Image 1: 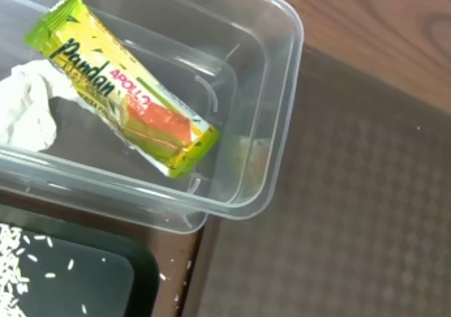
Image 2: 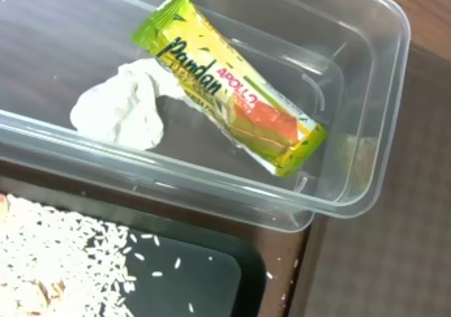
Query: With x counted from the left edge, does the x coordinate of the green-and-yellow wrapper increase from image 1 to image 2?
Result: yes
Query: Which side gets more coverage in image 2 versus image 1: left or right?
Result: left
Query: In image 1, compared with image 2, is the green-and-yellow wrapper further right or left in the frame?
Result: left
